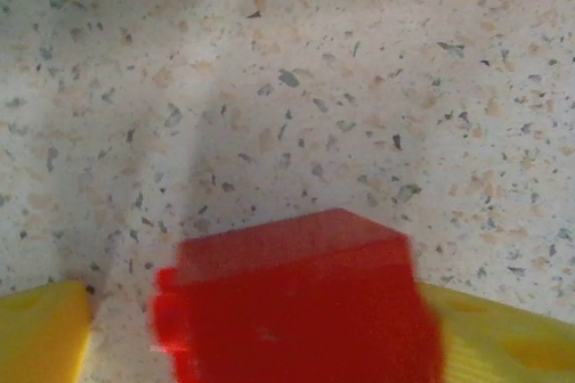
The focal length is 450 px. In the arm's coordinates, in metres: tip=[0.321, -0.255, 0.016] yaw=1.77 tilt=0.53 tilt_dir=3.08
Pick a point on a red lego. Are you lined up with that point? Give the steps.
Red lego: pixel (297, 316)
Spot straight below the gripper: (241, 304)
Error right in the image: about 0.004 m
Error up in the image: about 0.006 m (measured in the arm's xy plane; from this camera angle, the point appears below the landing spot)
Image right, in the arm's axes = (cos(yaw), sin(yaw)) = (cos(1.77), sin(1.77)) = (-0.198, 0.980)
Image up, in the arm's axes = (-sin(yaw), cos(yaw)) = (-0.980, -0.198)
Move = error right * image right + error up * image up = 0.004 * (-0.198, 0.980) + 0.006 * (-0.980, -0.198) = (-0.007, 0.003) m
Target = tip + move = (0.321, -0.255) + (-0.007, 0.003) = (0.314, -0.252) m
Length of the move = sqrt((-0.007)^2 + 0.003^2) = 0.008 m
Lined up (within 0.02 m)? 0.008 < 0.02, so yes
